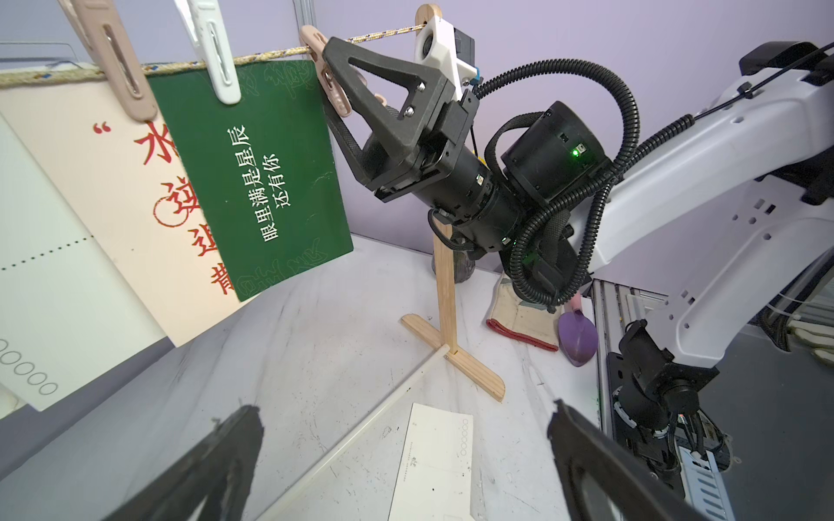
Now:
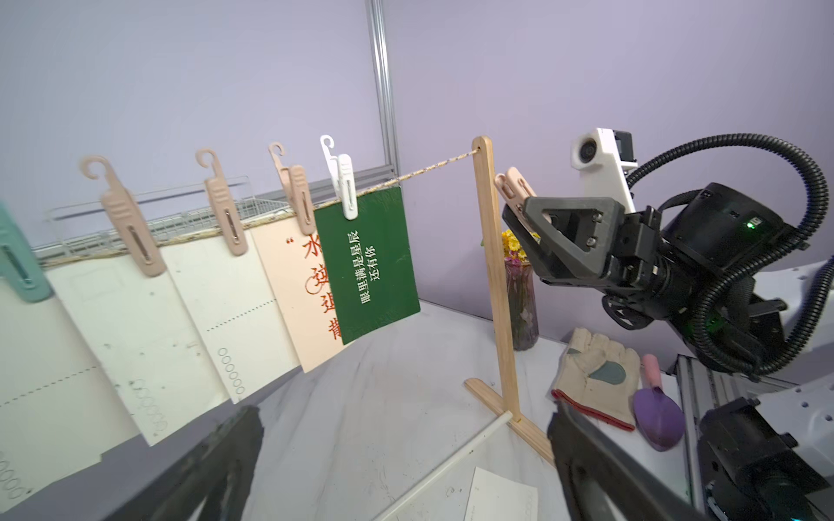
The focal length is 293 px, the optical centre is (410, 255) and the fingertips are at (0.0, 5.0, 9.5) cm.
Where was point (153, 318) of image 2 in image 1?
out of view
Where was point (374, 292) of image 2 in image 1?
[284, 225]
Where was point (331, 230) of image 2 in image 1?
[194, 119]
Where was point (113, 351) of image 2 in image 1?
out of view
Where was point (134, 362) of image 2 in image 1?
out of view
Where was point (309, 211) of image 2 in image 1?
[134, 72]
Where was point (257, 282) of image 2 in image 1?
[39, 202]
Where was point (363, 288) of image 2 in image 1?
[264, 218]
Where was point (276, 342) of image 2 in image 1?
[112, 306]
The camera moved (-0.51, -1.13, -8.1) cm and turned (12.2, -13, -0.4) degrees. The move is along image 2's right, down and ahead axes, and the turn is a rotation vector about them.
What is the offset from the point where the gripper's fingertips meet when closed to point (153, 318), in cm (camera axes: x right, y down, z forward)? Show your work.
In image 1: out of view, so can't triangulate
Estimated depth ~ 21.5 cm
Right of the camera ~ -18.9 cm
Down from the camera ~ 4.3 cm
From the fingertips = (right, down, depth) - fingertips = (-18.9, 4.3, 21.5) - (0.0, 5.0, 9.5) = (-18.9, -0.7, 12.0) cm
Would closing now pinch that exact spot? no
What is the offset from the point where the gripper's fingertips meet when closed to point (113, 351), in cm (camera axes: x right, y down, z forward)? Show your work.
In image 1: out of view, so can't triangulate
Estimated depth ~ 20.2 cm
Right of the camera ~ -20.6 cm
Down from the camera ~ 6.2 cm
From the fingertips = (right, down, depth) - fingertips = (-20.6, 6.2, 20.2) - (0.0, 5.0, 9.5) = (-20.6, 1.2, 10.7) cm
Would closing now pinch that exact spot? no
